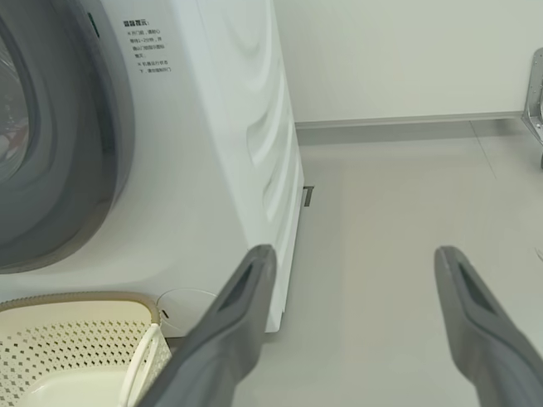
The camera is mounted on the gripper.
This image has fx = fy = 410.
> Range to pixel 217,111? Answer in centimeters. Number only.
37.5
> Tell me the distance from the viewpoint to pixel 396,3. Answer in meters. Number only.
0.753
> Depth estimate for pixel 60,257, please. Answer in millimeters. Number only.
457
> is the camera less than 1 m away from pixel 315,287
yes
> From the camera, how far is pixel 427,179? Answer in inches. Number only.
30.5
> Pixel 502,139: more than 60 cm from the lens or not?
yes
